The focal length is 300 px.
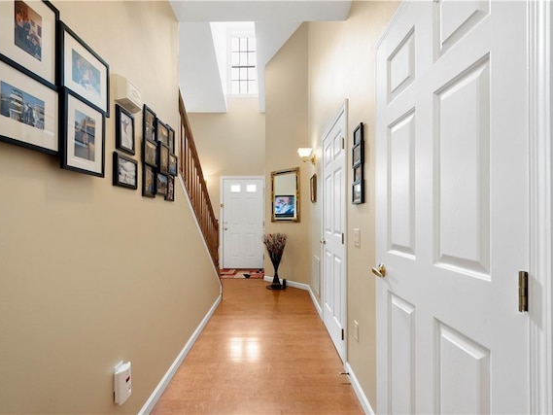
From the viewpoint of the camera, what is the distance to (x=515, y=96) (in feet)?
2.25

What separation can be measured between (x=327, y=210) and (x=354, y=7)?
1.83 m

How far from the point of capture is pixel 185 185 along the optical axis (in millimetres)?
2664

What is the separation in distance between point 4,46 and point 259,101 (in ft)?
19.3

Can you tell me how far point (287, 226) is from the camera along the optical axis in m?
5.14

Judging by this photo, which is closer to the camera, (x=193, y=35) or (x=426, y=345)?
(x=426, y=345)

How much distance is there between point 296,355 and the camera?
2.49 m

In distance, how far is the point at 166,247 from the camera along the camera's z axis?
82.7 inches

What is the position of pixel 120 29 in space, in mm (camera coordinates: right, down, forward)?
(-795, -908, 1512)

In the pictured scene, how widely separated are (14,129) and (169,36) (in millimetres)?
1798

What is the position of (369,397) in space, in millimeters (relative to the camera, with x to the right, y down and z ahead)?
(532, 1082, 1708)

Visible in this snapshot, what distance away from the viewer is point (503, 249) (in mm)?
721

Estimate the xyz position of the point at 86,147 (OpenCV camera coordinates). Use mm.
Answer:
(-739, -235, 1152)

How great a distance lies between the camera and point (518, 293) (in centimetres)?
68

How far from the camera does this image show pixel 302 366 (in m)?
2.31

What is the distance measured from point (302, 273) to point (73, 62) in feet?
13.8

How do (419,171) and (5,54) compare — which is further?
(419,171)

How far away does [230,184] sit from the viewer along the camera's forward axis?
652 centimetres

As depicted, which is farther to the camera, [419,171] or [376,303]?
[376,303]

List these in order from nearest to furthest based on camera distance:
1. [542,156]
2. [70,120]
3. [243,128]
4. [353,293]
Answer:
[542,156], [70,120], [353,293], [243,128]

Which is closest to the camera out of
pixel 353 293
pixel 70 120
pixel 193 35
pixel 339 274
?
pixel 70 120

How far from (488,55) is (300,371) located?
87.1 inches

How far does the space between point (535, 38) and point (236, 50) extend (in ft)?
23.9
